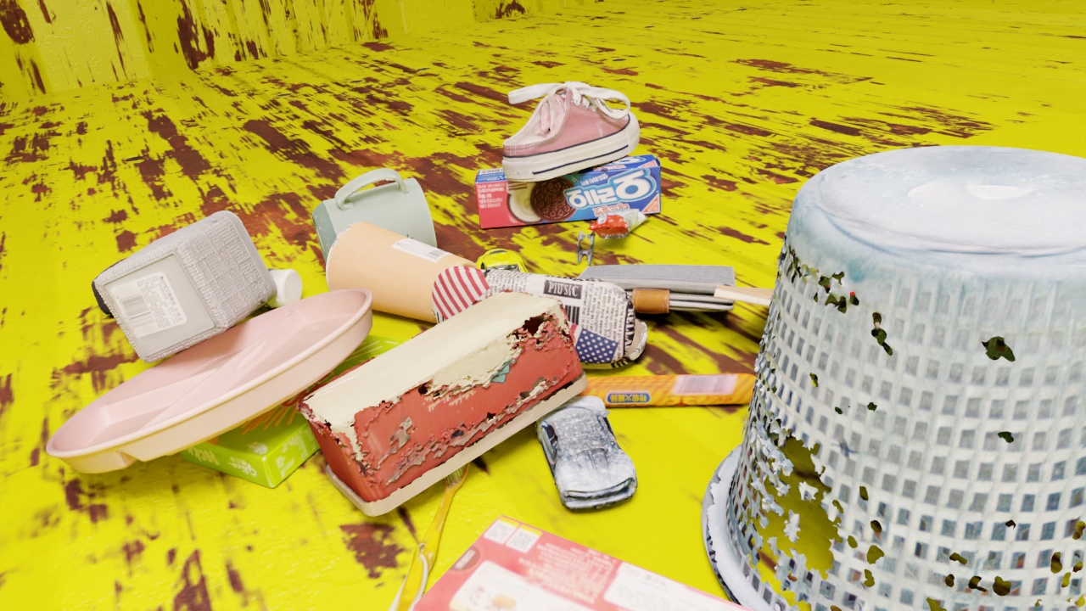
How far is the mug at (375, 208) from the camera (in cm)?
76.8
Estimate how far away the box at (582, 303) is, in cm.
59.3
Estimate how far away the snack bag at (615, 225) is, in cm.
80.7
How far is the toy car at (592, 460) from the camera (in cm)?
48.6
